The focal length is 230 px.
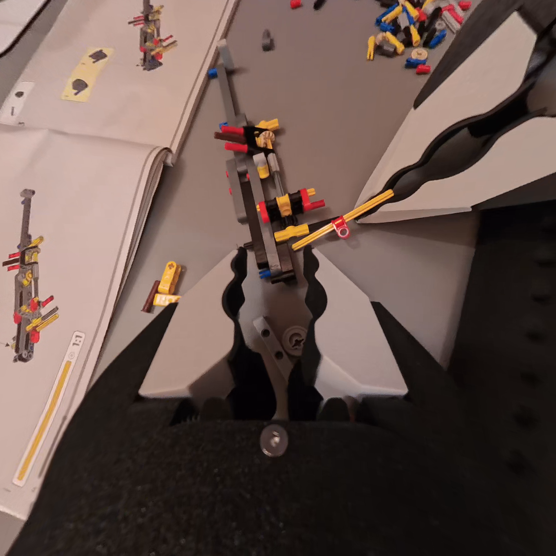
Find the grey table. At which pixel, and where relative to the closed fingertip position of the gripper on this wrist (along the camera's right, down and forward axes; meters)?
(325, 99), offset (0.040, -0.138, 0.046)

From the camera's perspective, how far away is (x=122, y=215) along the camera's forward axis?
17.3 cm

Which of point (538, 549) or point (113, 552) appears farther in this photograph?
point (538, 549)

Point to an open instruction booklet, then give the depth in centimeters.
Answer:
(90, 168), 18.6 centimeters

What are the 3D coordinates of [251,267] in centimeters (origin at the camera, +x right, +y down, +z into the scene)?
(-1.9, -0.7, 16.9)

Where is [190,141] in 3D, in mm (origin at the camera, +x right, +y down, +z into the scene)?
(-75, -118, 202)

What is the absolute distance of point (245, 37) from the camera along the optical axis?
227mm

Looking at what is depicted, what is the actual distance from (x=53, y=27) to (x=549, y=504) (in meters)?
0.54

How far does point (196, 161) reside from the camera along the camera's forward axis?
0.20m

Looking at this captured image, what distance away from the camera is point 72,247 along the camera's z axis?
0.18 meters

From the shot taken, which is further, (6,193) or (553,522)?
(6,193)

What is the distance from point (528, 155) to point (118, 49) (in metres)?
0.35

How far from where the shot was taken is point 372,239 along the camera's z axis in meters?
0.17

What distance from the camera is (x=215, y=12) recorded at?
234mm

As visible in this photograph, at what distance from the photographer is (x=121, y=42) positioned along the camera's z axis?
9.26 inches

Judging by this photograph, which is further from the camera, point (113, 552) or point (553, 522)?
point (553, 522)

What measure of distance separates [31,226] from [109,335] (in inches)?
4.44

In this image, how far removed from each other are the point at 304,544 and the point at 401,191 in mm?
194

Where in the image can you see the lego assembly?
[259,195]

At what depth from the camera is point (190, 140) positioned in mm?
202
